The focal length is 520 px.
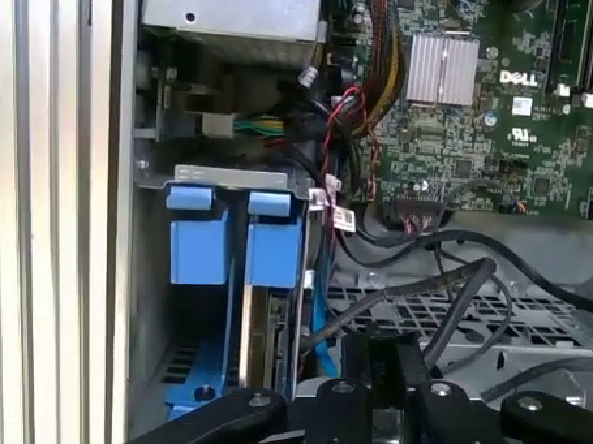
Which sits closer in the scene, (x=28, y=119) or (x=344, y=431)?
(x=344, y=431)

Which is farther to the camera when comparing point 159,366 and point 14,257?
point 14,257

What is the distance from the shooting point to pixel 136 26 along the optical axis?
0.596 feet

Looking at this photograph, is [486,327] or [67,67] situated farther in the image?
[67,67]

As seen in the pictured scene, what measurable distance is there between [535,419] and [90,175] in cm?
32.4

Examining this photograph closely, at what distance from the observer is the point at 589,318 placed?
0.31m

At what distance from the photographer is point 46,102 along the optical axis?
345 millimetres

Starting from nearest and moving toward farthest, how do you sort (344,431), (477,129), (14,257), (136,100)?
(344,431), (136,100), (477,129), (14,257)

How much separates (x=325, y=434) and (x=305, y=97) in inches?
7.61

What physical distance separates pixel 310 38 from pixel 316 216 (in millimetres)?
125

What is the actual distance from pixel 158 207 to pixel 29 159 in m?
0.17

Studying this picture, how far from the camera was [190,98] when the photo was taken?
0.23 metres

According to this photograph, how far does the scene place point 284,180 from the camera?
8.08 inches

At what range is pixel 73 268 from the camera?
1.205ft

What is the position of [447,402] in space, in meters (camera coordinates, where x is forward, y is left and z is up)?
(0.106, -0.031, -0.037)

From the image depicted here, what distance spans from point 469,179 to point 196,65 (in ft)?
0.67

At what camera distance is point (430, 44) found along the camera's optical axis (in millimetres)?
318

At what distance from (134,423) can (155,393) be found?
26mm

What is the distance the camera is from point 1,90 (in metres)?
0.34

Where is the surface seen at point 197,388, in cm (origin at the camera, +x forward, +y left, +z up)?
(25.8, 4.7, -8.1)

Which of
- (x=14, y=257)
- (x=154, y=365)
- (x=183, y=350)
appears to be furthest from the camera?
(x=14, y=257)

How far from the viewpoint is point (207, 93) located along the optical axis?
0.27 meters

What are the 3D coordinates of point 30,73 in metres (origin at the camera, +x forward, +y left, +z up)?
(0.342, 0.172, 0.097)
